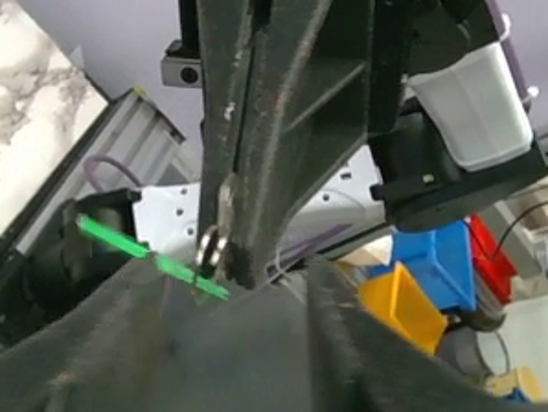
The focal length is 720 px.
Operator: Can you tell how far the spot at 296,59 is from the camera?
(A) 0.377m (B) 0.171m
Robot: B
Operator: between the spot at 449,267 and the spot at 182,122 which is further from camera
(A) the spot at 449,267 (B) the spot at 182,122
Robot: A
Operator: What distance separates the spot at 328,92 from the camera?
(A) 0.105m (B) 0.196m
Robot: B
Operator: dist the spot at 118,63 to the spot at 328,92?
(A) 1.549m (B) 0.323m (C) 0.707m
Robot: C
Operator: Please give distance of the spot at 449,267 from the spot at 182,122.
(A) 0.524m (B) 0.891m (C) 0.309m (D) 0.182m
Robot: A
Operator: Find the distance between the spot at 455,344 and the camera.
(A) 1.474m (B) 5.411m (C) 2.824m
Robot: C
